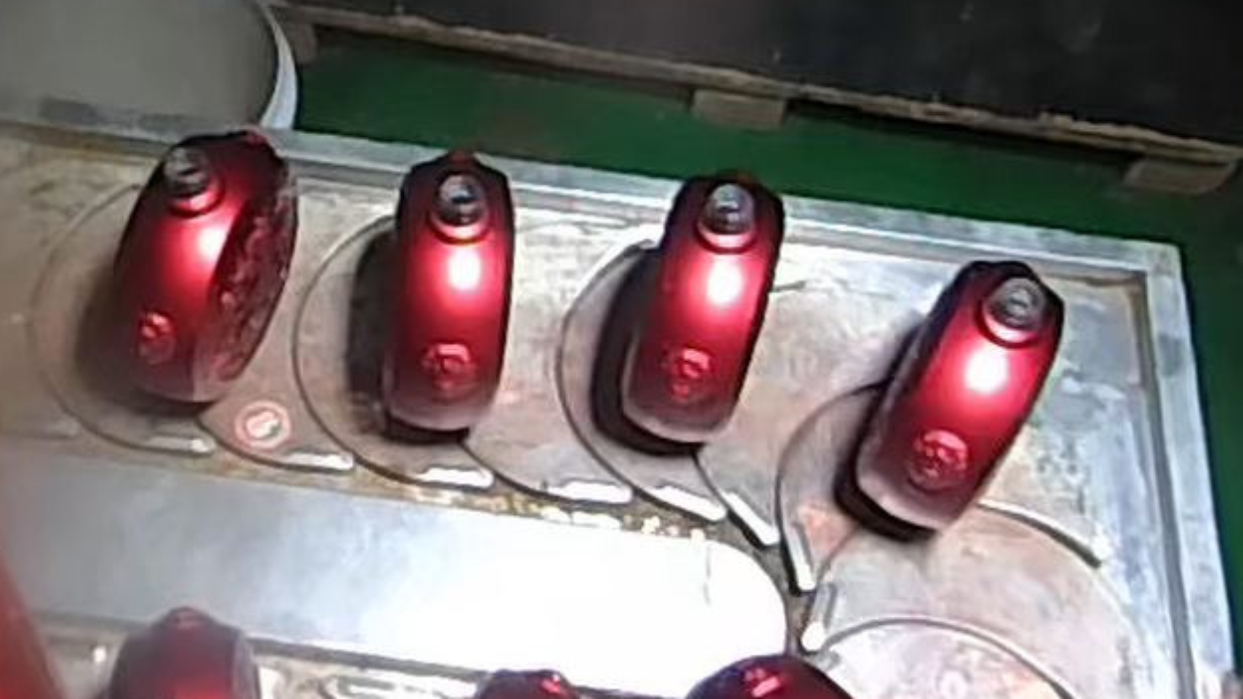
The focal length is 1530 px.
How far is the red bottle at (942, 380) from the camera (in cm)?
79.9
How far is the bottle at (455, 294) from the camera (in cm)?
80.8
